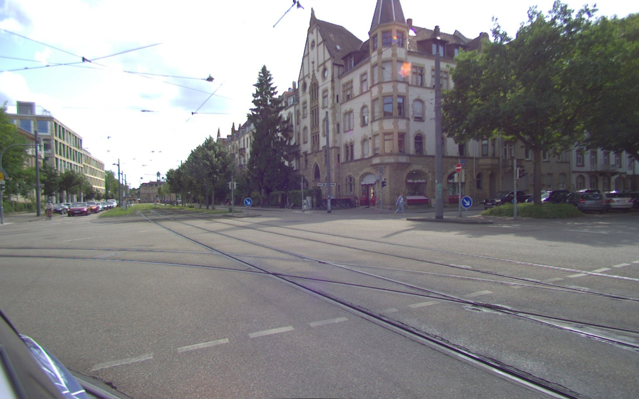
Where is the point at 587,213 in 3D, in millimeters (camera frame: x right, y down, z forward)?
(20048, 1072, 24386)

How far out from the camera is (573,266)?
250 inches

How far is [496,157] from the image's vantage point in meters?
38.3

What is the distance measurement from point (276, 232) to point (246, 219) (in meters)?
10.0

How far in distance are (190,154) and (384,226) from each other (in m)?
36.3

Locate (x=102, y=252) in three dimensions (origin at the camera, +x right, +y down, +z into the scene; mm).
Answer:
(-6294, 1550, 9862)

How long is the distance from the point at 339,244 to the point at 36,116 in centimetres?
8814

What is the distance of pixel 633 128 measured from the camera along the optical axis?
24038 millimetres

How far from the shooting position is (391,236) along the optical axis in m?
11.9

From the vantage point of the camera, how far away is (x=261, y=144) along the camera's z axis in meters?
47.2

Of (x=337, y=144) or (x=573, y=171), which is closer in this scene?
(x=337, y=144)

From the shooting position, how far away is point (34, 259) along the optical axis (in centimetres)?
894

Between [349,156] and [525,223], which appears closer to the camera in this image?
[525,223]

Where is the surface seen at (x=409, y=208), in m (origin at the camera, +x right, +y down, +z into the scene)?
(9.76, 1.05, 34.12)

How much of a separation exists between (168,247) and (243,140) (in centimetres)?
6914

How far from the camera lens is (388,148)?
39.7 metres

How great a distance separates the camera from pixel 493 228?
46.9 ft

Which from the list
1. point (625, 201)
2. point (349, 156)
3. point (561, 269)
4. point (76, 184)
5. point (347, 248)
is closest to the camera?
point (561, 269)

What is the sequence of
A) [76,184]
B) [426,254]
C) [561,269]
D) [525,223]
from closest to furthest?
[561,269]
[426,254]
[525,223]
[76,184]

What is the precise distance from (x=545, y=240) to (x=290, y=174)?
4674cm

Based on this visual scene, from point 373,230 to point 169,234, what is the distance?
8.77 m

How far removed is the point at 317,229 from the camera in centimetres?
1520

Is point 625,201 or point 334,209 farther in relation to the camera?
point 334,209
